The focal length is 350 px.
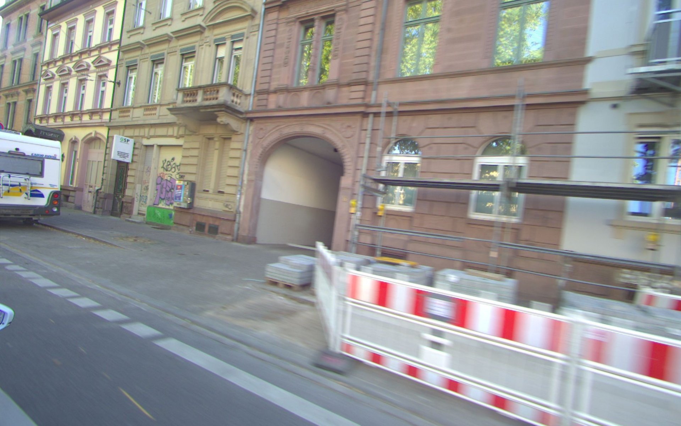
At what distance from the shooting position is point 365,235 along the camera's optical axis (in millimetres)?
10082

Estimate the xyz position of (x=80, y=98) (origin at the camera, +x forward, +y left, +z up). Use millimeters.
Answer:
(21171, 15806, 7218)

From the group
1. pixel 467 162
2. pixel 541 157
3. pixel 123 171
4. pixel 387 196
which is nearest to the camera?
pixel 541 157

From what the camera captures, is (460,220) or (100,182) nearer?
(460,220)

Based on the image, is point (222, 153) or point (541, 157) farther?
point (222, 153)

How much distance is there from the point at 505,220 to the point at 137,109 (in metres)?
17.2

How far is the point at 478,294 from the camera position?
5.67m

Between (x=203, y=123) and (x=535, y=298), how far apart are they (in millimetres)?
12854

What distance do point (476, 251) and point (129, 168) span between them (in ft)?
53.3

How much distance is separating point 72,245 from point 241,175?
539 cm

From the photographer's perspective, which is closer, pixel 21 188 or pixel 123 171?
pixel 21 188

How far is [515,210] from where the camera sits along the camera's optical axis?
8441mm

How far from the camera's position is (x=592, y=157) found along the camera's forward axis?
745cm

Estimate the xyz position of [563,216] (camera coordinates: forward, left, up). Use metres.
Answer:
(7.62, -4.81, 0.14)

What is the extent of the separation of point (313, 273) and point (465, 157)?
415 centimetres

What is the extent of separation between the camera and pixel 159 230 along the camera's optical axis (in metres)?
14.5

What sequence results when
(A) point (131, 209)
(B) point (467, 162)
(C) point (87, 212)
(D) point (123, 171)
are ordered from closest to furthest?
(B) point (467, 162) → (A) point (131, 209) → (D) point (123, 171) → (C) point (87, 212)

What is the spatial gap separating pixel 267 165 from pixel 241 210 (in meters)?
1.89

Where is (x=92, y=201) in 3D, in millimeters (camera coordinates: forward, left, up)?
(19749, 14115, 1119)

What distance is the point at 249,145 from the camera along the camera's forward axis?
1286 cm

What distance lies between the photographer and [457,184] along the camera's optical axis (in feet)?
25.3

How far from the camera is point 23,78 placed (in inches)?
1027

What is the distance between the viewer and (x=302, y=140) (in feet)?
41.6
